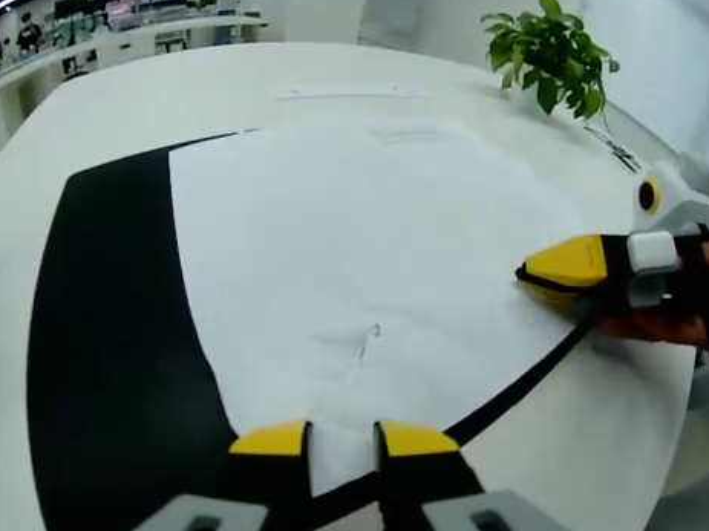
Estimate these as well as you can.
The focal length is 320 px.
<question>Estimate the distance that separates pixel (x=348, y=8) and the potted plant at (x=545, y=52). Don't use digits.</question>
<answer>Two hundred forty-six centimetres</answer>
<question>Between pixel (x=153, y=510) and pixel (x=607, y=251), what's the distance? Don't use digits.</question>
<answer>Twenty-six centimetres</answer>
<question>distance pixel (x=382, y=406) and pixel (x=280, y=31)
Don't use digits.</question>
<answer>Two hundred ninety-seven centimetres</answer>
